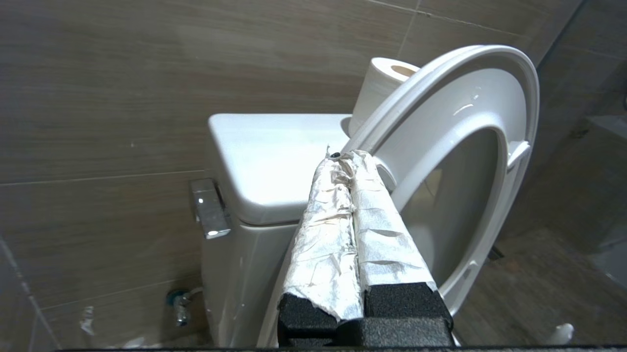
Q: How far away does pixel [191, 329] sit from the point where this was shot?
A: 861 mm
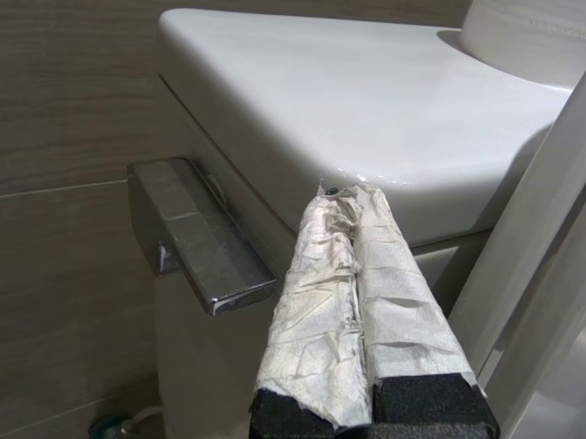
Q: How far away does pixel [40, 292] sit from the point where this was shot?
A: 423 mm
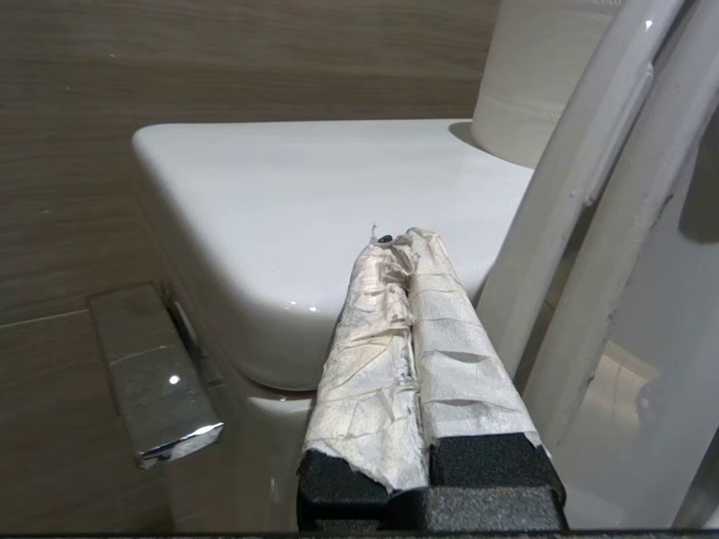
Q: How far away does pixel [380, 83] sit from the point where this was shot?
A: 443 mm
